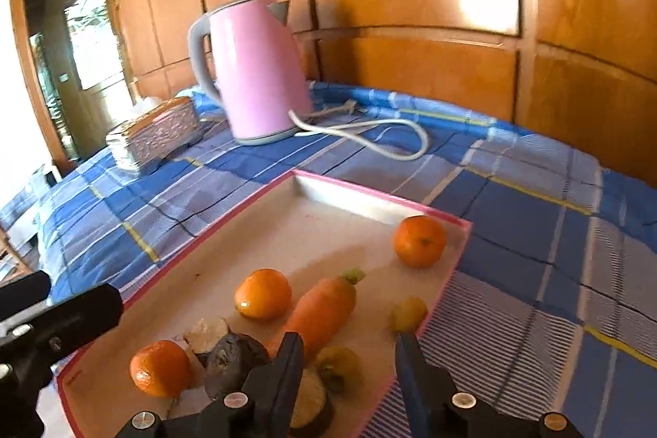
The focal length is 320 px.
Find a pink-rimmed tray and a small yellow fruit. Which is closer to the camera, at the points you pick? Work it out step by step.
Pink-rimmed tray: at (311, 228), depth ≈ 29.0 cm
Small yellow fruit: at (408, 315), depth ≈ 19.0 cm
Comparison: 19.0 < 29.0
Closer: small yellow fruit
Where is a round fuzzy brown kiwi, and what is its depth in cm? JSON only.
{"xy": [314, 413], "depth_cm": 14.1}
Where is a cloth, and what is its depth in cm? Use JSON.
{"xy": [593, 301], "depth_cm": 20.4}
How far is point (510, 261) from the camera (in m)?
0.246
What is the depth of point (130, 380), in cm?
17.9
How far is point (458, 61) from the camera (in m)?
0.400
